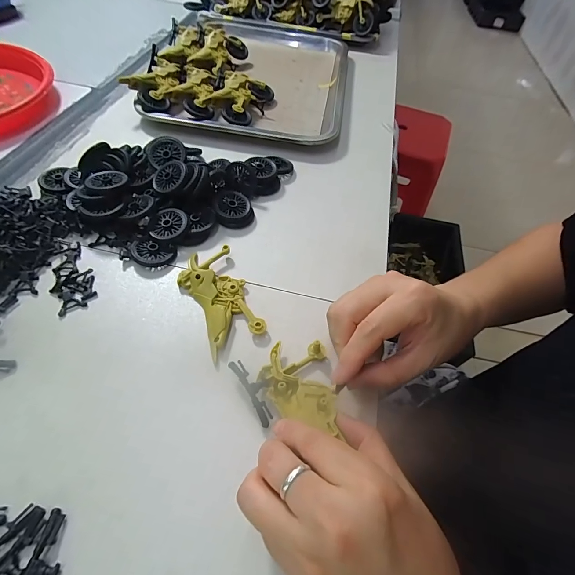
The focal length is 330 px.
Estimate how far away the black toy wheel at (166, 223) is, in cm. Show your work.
Opposite edges: (148, 225), (188, 225)
True span ≈ 3.7 cm
Span in pixels = 188 − 148 = 40 px
Distance = focal length × true span ÷ span in pixels = 330 × 3.7 ÷ 40 = 30.5 cm
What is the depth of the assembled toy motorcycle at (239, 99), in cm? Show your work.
Opposite edges: (196, 104), (273, 93)
True span ≈ 10.4 cm
Span in pixels = √((273 − 196)² + (104 − 93)²) = 78 px
Distance = focal length × true span ÷ span in pixels = 330 × 10.4 ÷ 78 = 44.0 cm
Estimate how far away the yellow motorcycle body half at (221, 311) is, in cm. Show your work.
Opposite edges: (222, 246), (264, 334)
True span ≈ 8.0 cm
Span in pixels = √((264 − 222)² + (334 − 246)²) = 98 px
Distance = focal length × true span ÷ span in pixels = 330 × 8.0 ÷ 98 = 26.9 cm
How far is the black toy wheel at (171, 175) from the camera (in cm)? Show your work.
Opposite edges: (153, 177), (185, 177)
True span ≈ 3.2 cm
Span in pixels = 185 − 153 = 32 px
Distance = focal length × true span ÷ span in pixels = 330 × 3.2 ÷ 32 = 33.0 cm
